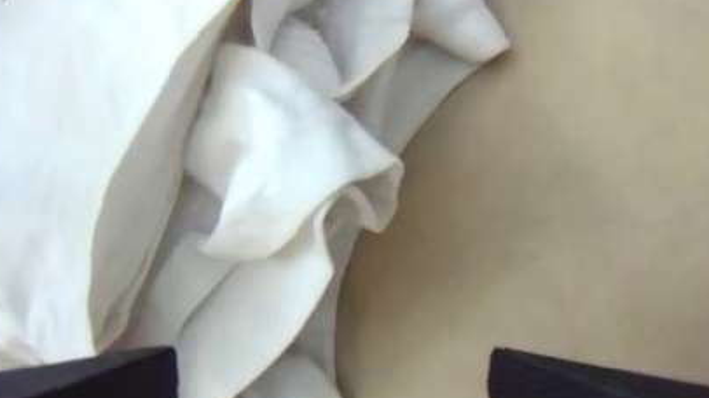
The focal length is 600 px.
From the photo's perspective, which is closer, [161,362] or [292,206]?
[161,362]

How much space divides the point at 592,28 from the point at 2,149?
0.23m

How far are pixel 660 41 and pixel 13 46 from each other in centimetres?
25.5

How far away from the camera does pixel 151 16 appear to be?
18.3 cm

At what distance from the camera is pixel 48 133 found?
20.1cm

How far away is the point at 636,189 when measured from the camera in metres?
0.19

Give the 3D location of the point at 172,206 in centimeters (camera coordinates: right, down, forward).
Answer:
(-5.1, 0.2, 16.4)

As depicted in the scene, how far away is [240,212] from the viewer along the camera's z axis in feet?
0.47

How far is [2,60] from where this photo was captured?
0.22 metres

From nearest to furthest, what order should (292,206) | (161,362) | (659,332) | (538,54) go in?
(161,362) → (292,206) → (659,332) → (538,54)

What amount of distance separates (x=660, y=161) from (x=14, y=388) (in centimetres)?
19.9

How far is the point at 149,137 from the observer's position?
0.524 feet

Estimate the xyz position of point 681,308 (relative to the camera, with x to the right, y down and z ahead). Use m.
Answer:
(0.112, 0.037, 0.181)

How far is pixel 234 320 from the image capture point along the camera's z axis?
0.15 meters

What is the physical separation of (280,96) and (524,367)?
0.09 meters

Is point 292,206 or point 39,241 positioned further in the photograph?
point 39,241

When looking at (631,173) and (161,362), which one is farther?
(631,173)

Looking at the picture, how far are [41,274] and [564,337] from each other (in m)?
0.19

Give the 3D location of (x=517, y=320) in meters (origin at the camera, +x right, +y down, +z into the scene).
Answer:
(0.056, 0.041, 0.197)

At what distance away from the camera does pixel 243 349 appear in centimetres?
14.6

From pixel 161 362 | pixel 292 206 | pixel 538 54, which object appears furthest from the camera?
pixel 538 54

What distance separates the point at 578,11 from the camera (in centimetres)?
20.4
